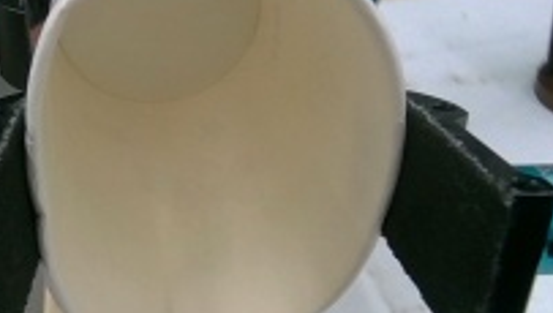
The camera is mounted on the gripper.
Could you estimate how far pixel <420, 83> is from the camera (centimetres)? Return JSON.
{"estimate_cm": 46}
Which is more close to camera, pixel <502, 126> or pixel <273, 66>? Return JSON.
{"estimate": "pixel <273, 66>"}
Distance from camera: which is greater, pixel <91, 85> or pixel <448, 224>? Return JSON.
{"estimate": "pixel <91, 85>"}
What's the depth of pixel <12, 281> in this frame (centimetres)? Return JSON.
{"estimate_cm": 8}
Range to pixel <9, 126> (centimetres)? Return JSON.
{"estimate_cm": 8}
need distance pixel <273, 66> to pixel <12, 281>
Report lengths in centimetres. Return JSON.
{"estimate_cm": 8}
